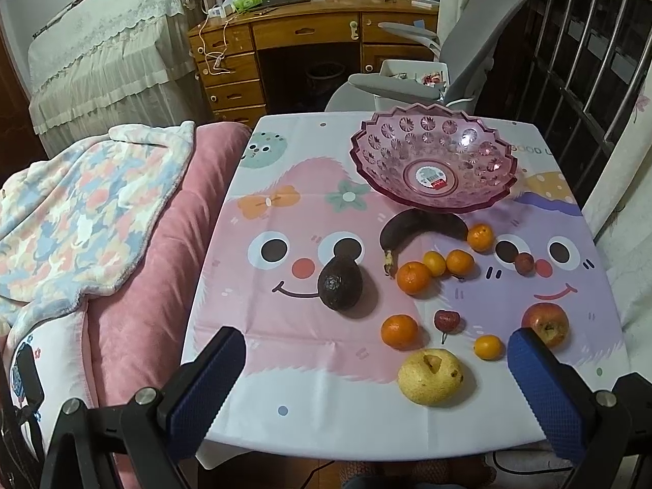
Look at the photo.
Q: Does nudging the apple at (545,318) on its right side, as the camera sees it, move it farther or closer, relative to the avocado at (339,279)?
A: Closer
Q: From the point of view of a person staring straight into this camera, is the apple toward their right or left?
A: Left
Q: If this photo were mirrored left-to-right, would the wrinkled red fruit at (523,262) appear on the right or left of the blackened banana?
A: Left
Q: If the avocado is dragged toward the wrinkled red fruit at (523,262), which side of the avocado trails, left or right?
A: Left
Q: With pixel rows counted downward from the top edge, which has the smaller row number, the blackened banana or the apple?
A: The blackened banana
